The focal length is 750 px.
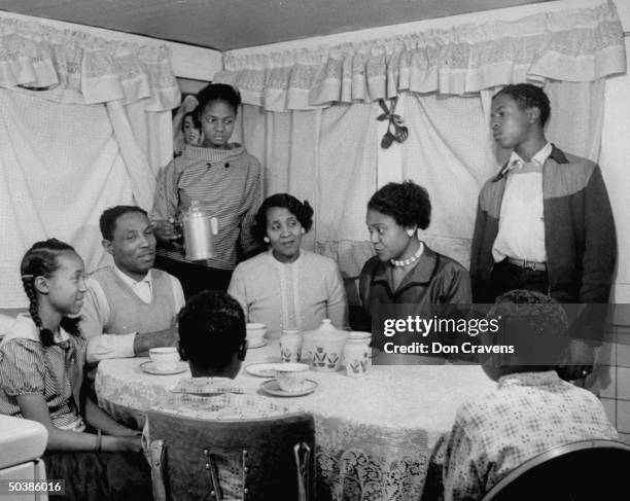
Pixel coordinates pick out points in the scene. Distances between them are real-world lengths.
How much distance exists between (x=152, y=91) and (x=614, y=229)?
2.22m

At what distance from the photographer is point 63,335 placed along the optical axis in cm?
230

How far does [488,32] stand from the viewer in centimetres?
317

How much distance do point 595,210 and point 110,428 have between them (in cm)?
191

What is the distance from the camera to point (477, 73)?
3211 millimetres

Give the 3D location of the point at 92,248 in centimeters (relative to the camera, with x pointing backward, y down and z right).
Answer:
(-349, -1, -104)

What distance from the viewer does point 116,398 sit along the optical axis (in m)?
2.18

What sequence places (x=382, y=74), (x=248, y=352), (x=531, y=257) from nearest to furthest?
(x=248, y=352) < (x=531, y=257) < (x=382, y=74)

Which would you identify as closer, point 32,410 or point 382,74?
point 32,410

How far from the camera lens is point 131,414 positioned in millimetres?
2195

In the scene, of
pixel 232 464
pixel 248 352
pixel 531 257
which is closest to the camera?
pixel 232 464

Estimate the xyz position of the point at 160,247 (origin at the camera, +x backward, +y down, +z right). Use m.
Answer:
(-3.51, -0.01, -0.73)

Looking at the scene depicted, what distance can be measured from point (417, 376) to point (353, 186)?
1757 mm

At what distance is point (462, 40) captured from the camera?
325 cm

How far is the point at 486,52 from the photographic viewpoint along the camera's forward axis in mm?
3164

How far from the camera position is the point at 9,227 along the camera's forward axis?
3156mm

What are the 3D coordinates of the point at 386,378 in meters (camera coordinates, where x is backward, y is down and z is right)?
(-2.07, 0.35, 0.20)

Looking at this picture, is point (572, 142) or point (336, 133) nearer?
point (572, 142)

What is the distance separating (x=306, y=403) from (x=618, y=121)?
188 cm

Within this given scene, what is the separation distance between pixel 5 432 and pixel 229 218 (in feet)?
7.97

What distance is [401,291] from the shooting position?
275 centimetres

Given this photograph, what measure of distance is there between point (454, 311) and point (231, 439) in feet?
4.75

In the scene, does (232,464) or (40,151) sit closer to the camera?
(232,464)
